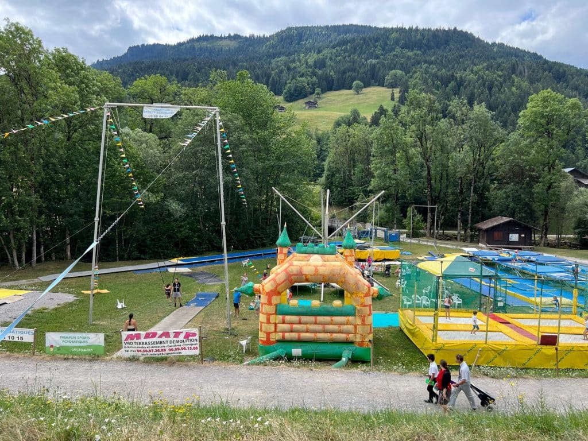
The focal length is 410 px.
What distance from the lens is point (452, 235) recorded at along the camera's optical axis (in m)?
55.2

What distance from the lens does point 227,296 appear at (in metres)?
15.7

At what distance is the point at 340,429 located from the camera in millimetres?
6773

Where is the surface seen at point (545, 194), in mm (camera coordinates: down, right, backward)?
(-2854, 28064, -45250)

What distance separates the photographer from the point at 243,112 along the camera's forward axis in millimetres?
42281

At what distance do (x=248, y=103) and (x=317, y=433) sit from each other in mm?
39152

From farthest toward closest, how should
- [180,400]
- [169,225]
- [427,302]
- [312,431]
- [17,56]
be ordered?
[169,225], [17,56], [427,302], [180,400], [312,431]

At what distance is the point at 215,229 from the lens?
40.7 m

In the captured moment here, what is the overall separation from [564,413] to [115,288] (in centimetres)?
2276

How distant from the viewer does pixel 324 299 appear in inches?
914

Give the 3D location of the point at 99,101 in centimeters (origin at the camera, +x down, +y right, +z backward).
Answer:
(-942, -1537, -3203)

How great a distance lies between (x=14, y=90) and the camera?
26234 millimetres

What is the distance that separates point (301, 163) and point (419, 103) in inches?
661

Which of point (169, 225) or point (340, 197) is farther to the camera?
point (340, 197)

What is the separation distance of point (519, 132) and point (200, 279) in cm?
4130

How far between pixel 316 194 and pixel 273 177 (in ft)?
52.8

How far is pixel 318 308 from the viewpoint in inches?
560

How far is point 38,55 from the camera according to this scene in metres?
26.8

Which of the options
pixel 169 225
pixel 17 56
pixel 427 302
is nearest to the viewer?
pixel 427 302

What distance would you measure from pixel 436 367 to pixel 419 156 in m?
44.9

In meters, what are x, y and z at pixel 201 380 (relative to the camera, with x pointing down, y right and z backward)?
(4.52, -2.60, -11.44)

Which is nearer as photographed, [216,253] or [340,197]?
[216,253]

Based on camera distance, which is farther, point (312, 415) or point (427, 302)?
point (427, 302)
